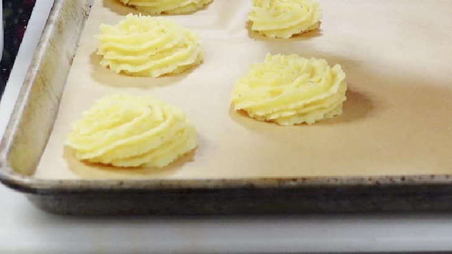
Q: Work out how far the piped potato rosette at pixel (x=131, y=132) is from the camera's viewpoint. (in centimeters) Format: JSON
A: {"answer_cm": 75.2}
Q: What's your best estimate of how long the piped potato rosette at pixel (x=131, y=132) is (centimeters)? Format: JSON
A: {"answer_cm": 7.8}
